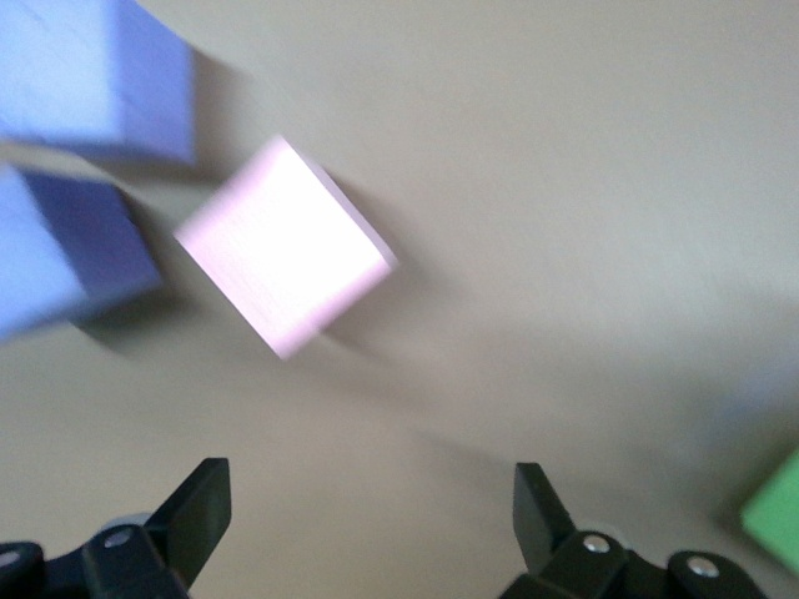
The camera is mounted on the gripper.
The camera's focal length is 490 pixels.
shift to point the gripper at the loose pink block at 285,246 - 3.6 cm left, then 8.3 cm up
the loose pink block at 285,246 forward separation from the jaw tips along the approach axis - 3.3 cm
